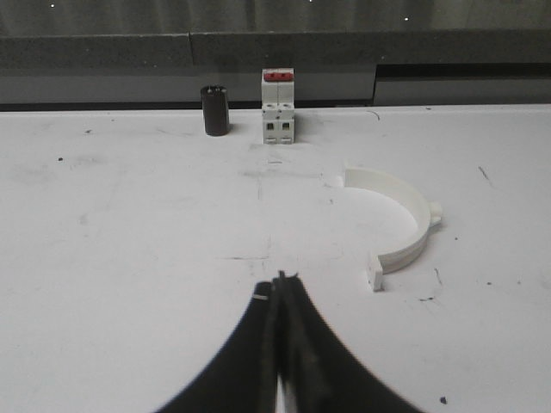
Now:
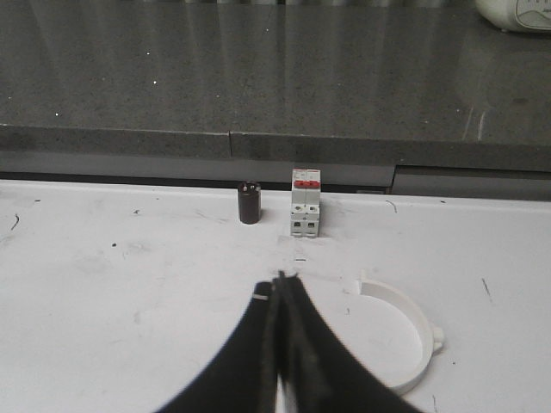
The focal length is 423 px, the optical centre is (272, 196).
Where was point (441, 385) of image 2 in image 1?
[443, 259]
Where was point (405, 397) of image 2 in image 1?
[403, 273]
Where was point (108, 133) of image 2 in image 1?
[51, 42]
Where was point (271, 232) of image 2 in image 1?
[242, 142]
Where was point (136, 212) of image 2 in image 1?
[88, 131]
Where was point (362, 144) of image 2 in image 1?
[338, 41]
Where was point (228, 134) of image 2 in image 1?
[188, 35]
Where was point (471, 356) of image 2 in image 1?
[475, 232]
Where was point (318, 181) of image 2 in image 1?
[291, 73]
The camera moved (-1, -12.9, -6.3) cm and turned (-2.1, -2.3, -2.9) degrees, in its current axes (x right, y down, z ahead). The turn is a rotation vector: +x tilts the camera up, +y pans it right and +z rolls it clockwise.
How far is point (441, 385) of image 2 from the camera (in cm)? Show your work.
Match in image 1: (443, 259)
Lens distortion: small
Without the rotation = (443, 259) rotated by (2.1, 2.3, 2.9) degrees = (459, 253)
Parallax in y = 253 − 385 = -132 px
Pixels from centre = 253 − 196 = 57 px
Depth = (focal length × move down − pixels from centre × move ahead) ÷ parallax = (423 × (-12.9) − 57 × (-6.3)) ÷ (-132) = (-5456.7 − (-359.1)) ÷ (-132) = -5097.6 ÷ (-132) = 38.6 cm
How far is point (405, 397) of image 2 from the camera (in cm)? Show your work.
Match in image 1: (403, 273)
Lens distortion: small
Without the rotation = (403, 273) rotated by (2.1, 2.3, 2.9) degrees = (417, 265)
Parallax in y = 265 − 397 = -132 px
Pixels from centre = 265 − 196 = 69 px
Depth = (focal length × move down − pixels from centre × move ahead) ÷ parallax = (423 × (-12.9) − 69 × (-6.3)) ÷ (-132) = (-5456.7 − (-434.7)) ÷ (-132) = -5022 ÷ (-132) = 38.0 cm
